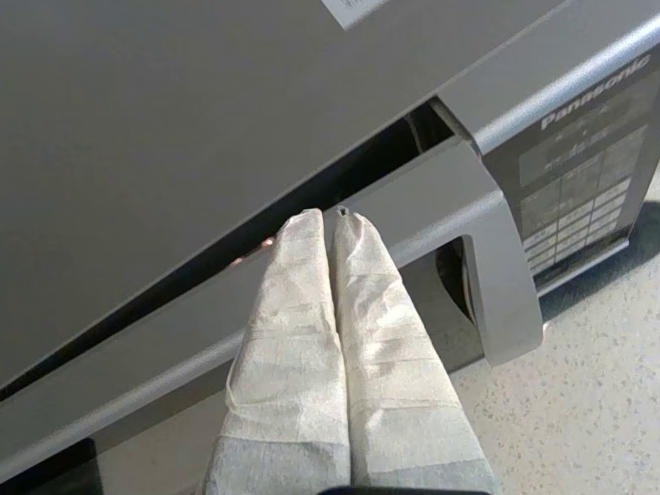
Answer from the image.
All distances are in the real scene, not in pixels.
<question>Please compute the straight-line distance between the point at (439, 85) and the point at (320, 161).</question>
<answer>~0.050 meters</answer>
<question>Depth-wise, the point at (320, 161) or the point at (555, 427): which comes first?</question>
<answer>The point at (320, 161) is closest.</answer>
<question>camera to the point at (36, 205) distance pls</question>
<answer>Around 0.259 meters.</answer>
<question>Guess how far the point at (140, 257) is from the lens.</question>
<answer>Close to 0.221 meters.</answer>
